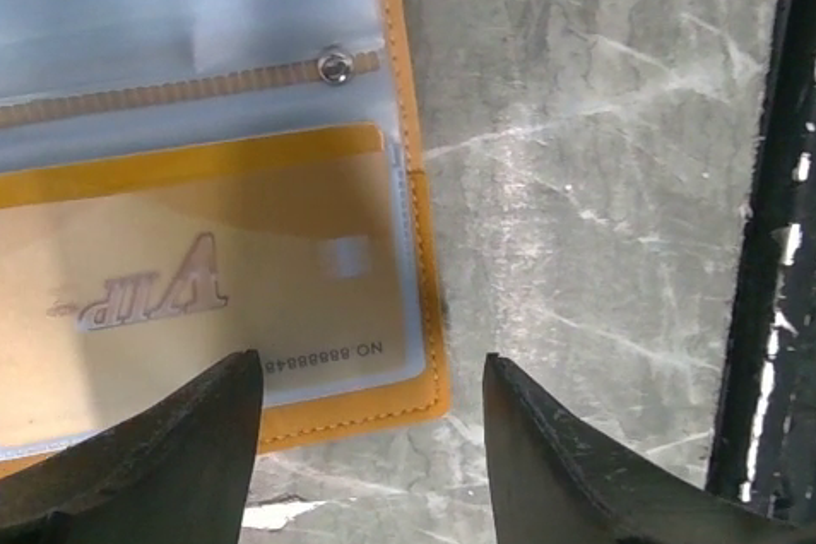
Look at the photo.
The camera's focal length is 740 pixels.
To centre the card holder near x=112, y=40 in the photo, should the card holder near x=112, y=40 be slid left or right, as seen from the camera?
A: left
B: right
B
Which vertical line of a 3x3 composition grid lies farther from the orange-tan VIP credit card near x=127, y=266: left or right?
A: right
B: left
A
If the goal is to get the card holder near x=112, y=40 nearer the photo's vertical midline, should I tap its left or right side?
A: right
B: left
B
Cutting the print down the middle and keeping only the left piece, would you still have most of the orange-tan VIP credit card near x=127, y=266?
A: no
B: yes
B
